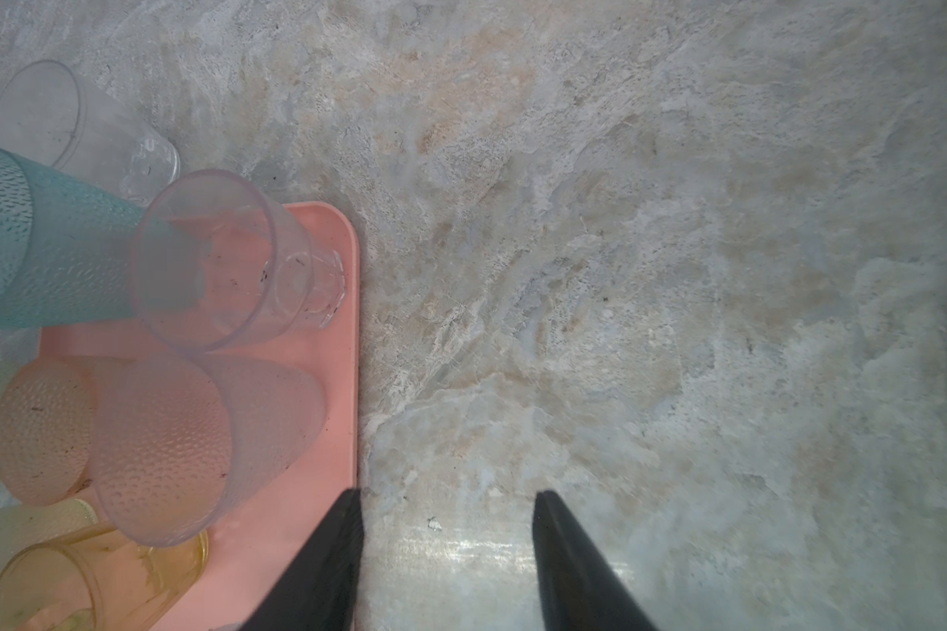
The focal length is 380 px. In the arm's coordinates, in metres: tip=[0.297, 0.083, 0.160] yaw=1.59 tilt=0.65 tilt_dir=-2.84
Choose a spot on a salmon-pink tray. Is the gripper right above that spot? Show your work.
Salmon-pink tray: pixel (258, 537)
Spot straight below the gripper: (495, 416)
Offset right in the image ≈ -0.161 m
Offset up in the image ≈ -0.078 m
Image right, in the arm's axes = (cos(yaw), sin(yaw)) = (cos(1.59), sin(1.59)) = (-0.019, 1.000)
Image up, in the arm's axes = (-sin(yaw), cos(yaw)) = (-1.000, -0.019)
Move = offset right · image right + offset up · image up = -0.161 · (-0.019, 1.000) + (-0.078) · (-1.000, -0.019) = (0.081, -0.160) m
New position = tip + move = (0.297, 0.083) + (0.081, -0.160) = (0.378, -0.077) m
Distance to move = √(0.081² + (-0.160)²) = 0.179 m
Lined up (within 0.02 m)? 0.179 ≥ 0.02, so no
